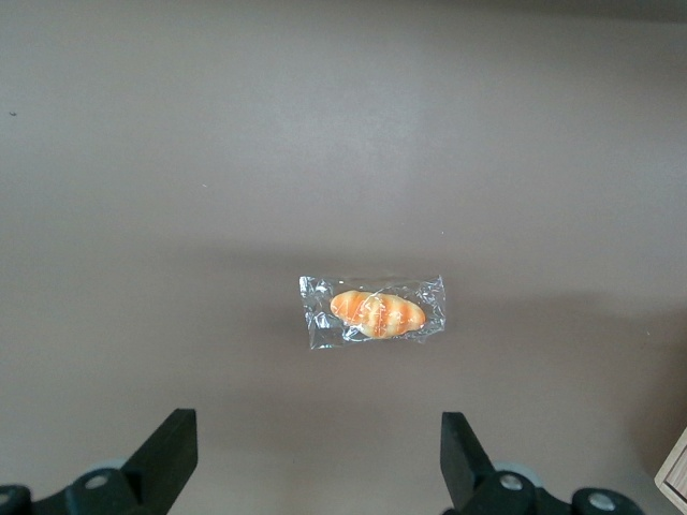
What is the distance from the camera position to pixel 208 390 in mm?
619

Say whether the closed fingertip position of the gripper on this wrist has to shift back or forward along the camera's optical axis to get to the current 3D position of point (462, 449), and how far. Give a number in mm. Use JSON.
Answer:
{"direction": "back", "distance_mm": 44}

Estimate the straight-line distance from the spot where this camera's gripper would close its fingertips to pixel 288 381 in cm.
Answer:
47.7

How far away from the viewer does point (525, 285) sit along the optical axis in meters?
0.599

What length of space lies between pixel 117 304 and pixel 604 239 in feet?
2.300

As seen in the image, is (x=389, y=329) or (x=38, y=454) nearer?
(x=389, y=329)

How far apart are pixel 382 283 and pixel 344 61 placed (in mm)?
300

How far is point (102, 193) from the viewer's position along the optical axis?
0.563m

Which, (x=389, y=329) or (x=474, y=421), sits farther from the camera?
(x=474, y=421)

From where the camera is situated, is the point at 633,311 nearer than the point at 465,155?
No

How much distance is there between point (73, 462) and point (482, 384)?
639 millimetres

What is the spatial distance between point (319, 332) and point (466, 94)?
38.1 centimetres

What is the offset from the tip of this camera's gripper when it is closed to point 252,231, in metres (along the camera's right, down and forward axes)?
(-0.118, -0.098, 0.413)

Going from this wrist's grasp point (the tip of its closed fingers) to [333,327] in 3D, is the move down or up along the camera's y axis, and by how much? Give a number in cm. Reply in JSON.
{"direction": "down", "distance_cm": 3.9}

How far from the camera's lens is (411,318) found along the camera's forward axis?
57.3 cm

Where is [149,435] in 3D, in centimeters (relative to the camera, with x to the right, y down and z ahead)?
(-30.0, 26.1, 63.0)

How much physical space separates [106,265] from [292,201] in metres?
0.277

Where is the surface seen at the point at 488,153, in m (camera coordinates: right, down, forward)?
(0.193, -0.149, 0.564)

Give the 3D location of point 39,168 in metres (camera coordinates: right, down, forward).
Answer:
(-0.413, -0.128, 0.556)

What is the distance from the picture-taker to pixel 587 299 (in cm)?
60.5

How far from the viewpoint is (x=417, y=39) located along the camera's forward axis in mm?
535

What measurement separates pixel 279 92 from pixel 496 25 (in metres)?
0.293

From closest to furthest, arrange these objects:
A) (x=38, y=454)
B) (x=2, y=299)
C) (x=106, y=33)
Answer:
(x=106, y=33), (x=2, y=299), (x=38, y=454)

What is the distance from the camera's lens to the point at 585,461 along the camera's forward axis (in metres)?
0.654

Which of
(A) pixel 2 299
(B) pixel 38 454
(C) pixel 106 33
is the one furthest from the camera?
(B) pixel 38 454

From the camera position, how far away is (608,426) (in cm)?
64.3

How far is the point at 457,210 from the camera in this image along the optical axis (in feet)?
1.893
